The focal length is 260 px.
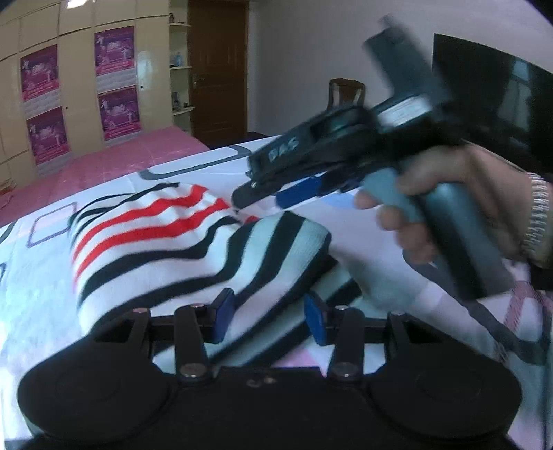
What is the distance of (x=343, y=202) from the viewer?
0.392m

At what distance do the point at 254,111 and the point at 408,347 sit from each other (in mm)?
3704

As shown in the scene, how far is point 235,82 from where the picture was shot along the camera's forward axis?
9.691ft

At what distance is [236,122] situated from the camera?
3.277 meters

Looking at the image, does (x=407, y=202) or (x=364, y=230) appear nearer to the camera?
(x=407, y=202)

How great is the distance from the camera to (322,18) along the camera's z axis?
1863 mm

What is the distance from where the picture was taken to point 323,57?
210.7cm

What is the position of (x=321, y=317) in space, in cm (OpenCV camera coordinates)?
(2.3, 3.6, 10.9)

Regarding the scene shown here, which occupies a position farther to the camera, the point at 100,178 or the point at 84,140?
the point at 84,140

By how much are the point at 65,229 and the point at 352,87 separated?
239.3 cm

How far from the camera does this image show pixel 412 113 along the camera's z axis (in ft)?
0.355

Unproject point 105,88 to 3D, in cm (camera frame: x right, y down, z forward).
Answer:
(-150.5, -133.7, 169.5)

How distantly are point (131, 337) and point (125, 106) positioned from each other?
259.4cm

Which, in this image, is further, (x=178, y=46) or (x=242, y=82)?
(x=242, y=82)

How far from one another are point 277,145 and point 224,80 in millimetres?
3374

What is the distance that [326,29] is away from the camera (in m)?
1.904

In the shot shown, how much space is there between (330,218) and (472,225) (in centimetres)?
24.3

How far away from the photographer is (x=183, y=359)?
0.063m

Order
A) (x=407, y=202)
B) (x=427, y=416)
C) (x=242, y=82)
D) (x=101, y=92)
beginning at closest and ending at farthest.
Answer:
(x=427, y=416) → (x=407, y=202) → (x=101, y=92) → (x=242, y=82)

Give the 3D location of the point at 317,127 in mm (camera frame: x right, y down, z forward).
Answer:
(25, -58, 128)

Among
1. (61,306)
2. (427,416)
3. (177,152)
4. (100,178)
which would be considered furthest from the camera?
(177,152)

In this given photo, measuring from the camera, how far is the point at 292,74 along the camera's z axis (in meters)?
2.526

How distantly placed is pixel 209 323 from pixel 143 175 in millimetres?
470
